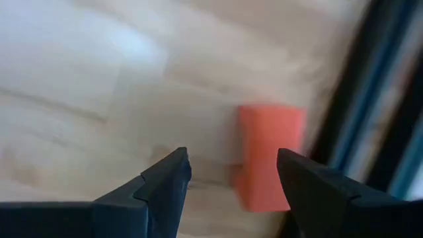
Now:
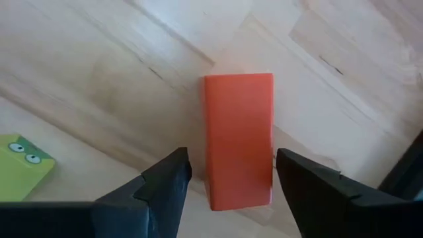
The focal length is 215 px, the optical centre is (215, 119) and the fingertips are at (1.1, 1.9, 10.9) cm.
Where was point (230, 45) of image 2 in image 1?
[114, 99]
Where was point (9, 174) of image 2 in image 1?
out of view
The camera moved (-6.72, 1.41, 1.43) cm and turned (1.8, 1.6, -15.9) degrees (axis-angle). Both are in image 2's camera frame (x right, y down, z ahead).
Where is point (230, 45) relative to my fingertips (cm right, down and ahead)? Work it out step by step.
In image 1: (114, 99)
Lens distortion: small
Corrected for the turn = (114, 99) rotated by (-1.8, -1.6, 15.9) degrees = (116, 78)
Disparity in x = 116 − 230 = -114 px
Pixels from centre = 116 − 215 = -99 px
Depth = (focal length × move right − pixels from centre × move ahead) / disparity = (215 × (-6.72) − (-99) × 1.43) / (-114) = (-1444.8 − (-141.57)) / (-114) = -1303.23 / (-114) = 11.4 cm
Right of the camera = (x − centre x) × depth / focal length = (230 − 215) × 11.4 / 215 = 0.8 cm
Down from the camera = (y − centre y) × depth / focal length = (45 − 119) × 11.4 / 215 = -3.9 cm
Offset = (right, down, depth) − fingertips = (0.8, -3.9, 11.4) − (1.1, 1.9, 10.9) = (-0.3, -5.8, 0.5) cm
If I closed now, would that point be between the fingertips? no
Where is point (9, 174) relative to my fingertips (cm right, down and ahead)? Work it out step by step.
In image 1: out of view, so can't triangulate
Depth ≈ 9.5 cm
Right of the camera ≈ -9.3 cm
Down from the camera ≈ 2.5 cm
Offset = (right, down, depth) − fingertips = (-9.3, 2.5, 9.5) − (1.1, 1.9, 10.9) = (-10.4, 0.6, -1.4) cm
If I closed now, would that point be between the fingertips? no
